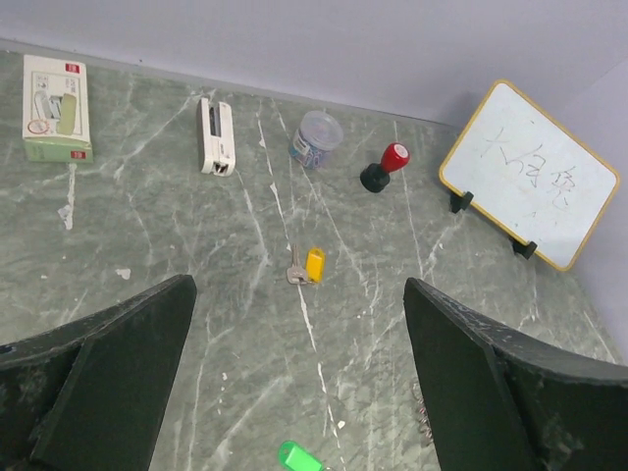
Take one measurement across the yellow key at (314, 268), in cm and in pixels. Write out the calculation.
True size ≈ 4.4 cm
Edge pixels: (314, 247), (314, 282)
Apparent size = 282 - 247 = 35 px
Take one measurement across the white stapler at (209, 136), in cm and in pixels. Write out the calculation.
True size ≈ 4.1 cm
Edge pixels: (197, 138), (232, 135)
Apparent size = sqrt((232 - 197)^2 + (138 - 135)^2) = 35 px
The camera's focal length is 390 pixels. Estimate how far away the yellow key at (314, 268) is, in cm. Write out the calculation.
Depth = focal length * true size / apparent size = 390 * 4.4 / 35 = 49.0 cm
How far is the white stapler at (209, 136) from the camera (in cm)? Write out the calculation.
Depth = focal length * true size / apparent size = 390 * 4.1 / 35 = 45.7 cm
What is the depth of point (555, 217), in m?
0.66
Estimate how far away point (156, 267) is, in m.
0.38
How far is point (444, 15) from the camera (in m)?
0.55
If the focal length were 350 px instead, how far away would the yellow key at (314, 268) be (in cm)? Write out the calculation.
Depth = focal length * true size / apparent size = 350 * 4.4 / 35 = 44.0 cm
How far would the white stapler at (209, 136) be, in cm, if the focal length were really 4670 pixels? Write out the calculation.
Depth = focal length * true size / apparent size = 4670 * 4.1 / 35 = 547.1 cm
